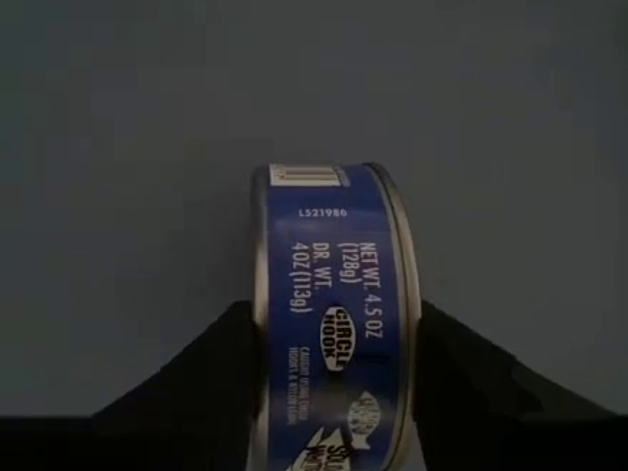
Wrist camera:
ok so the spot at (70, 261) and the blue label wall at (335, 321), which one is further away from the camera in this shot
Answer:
the spot at (70, 261)
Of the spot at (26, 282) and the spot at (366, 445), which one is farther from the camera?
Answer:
the spot at (26, 282)
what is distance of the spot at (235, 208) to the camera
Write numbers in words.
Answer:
seventeen centimetres
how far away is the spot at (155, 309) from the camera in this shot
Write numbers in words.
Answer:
seventeen centimetres
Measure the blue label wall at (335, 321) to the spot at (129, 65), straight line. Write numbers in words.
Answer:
thirteen centimetres
